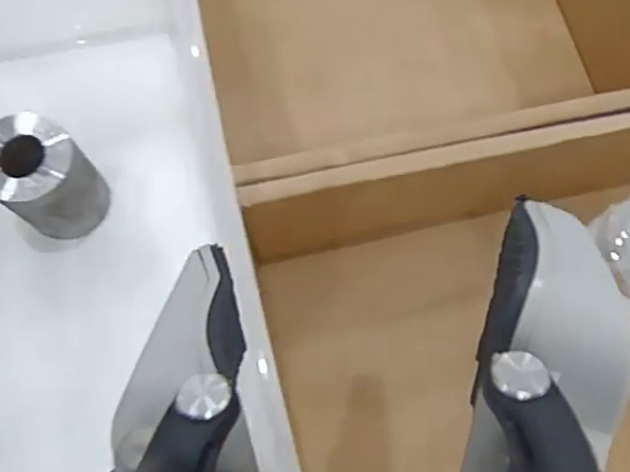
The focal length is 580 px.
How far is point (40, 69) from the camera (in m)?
0.29
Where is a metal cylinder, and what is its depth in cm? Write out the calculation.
Location: (26, 163)
Edge pixels: (16, 213), (70, 136)
Size in pixels = √((70 - 16)² + (213 - 136)²) = 94 px
True size ≈ 3.6 cm
Depth = focal length · true size / size in pixels = 580 · 3.6 / 94 = 22.2 cm
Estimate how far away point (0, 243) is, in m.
0.26
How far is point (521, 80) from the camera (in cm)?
31.7
